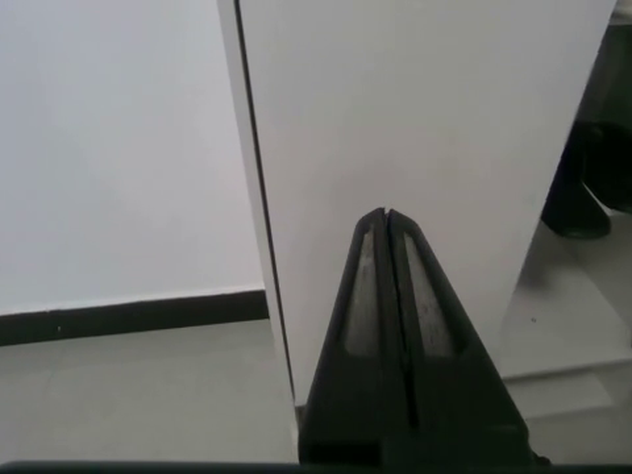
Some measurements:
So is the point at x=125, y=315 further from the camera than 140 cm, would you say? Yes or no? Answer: No.
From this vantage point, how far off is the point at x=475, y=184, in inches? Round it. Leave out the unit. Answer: 15
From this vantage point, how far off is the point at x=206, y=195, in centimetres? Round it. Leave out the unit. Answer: 74
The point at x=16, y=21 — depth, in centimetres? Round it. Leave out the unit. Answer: 57
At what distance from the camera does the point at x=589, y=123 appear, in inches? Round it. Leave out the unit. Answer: 26
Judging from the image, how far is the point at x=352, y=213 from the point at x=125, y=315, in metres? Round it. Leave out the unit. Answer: 0.66
